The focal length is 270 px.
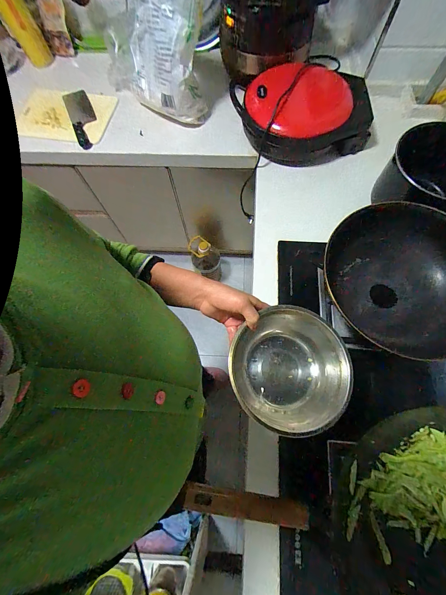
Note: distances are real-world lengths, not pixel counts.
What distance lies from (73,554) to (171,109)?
0.988 metres

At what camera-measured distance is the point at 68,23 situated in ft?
3.305

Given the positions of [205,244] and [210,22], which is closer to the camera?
[210,22]

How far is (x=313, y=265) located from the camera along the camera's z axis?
0.730 m

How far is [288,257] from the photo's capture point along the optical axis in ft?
2.427

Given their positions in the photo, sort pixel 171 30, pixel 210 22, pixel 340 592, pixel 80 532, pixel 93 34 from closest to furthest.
pixel 80 532, pixel 340 592, pixel 171 30, pixel 210 22, pixel 93 34

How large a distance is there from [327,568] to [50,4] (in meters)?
1.738

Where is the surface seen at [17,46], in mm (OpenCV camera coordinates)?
(-748, -912, 971)

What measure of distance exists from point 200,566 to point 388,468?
98.0cm

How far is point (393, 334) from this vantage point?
0.564m

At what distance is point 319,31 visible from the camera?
1.002m

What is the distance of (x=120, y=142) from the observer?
87.0 cm

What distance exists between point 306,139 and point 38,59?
1066 mm

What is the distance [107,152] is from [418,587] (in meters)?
1.223

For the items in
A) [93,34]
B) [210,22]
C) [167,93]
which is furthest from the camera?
[93,34]

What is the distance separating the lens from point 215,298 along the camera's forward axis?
1.367 ft

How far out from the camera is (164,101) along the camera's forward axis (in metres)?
0.806

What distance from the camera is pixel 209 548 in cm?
105.2

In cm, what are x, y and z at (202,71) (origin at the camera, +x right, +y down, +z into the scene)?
(-7.9, -86.3, 101.9)

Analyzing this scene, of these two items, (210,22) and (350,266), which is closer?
(350,266)

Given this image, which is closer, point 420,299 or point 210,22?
point 420,299

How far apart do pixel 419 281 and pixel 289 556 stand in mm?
593

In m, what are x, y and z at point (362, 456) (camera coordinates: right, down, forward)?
(0.250, 0.284, 0.478)
